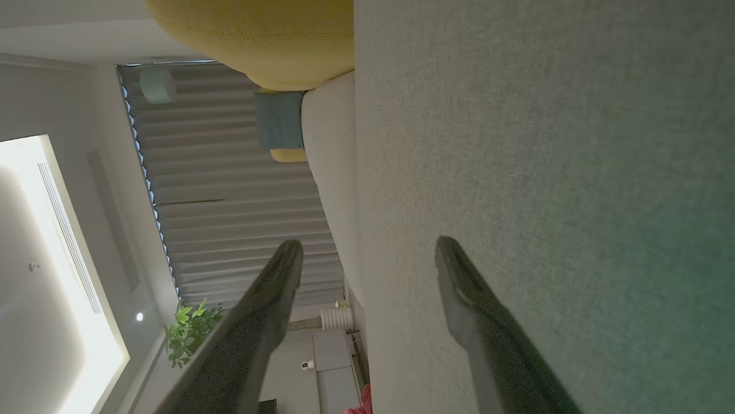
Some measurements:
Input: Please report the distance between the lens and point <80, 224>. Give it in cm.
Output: 286.9 cm
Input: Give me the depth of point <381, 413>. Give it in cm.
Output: 41.7 cm
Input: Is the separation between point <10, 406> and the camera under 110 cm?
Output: no
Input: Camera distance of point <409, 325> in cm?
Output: 24.9 cm
